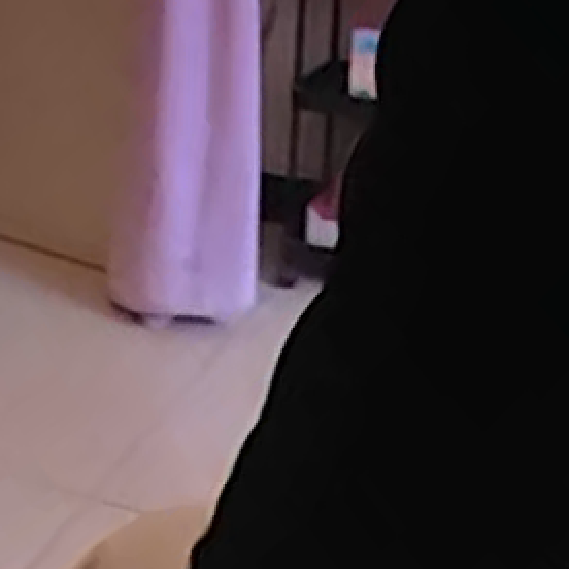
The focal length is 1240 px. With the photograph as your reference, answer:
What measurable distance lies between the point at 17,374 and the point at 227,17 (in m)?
0.507

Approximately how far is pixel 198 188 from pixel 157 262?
132mm

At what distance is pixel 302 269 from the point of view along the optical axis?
1.819 meters

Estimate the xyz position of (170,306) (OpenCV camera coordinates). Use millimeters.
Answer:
(-154, 28, 1674)

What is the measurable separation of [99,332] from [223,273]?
18.3 centimetres

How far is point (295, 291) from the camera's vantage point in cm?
177.5

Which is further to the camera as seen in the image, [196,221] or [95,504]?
[196,221]

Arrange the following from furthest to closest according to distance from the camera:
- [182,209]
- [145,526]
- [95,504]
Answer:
[182,209] → [95,504] → [145,526]

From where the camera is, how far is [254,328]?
5.528ft

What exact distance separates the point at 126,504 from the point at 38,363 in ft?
0.733

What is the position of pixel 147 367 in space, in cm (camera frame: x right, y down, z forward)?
(-17.5, 10.5, 159.4)

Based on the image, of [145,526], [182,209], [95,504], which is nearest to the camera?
[145,526]

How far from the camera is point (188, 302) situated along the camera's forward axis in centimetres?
167.9

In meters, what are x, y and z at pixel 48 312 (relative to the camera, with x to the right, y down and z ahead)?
(-0.307, 0.036, 1.616)

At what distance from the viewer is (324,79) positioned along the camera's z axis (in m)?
1.784

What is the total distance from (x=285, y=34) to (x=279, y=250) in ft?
1.043

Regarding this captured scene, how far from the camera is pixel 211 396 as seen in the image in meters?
1.567

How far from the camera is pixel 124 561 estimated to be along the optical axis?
0.575 metres

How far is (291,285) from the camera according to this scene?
5.840ft

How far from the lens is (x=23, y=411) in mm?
1490

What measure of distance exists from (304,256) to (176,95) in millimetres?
424

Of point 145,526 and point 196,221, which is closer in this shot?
point 145,526

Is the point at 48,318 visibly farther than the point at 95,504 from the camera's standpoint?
Yes
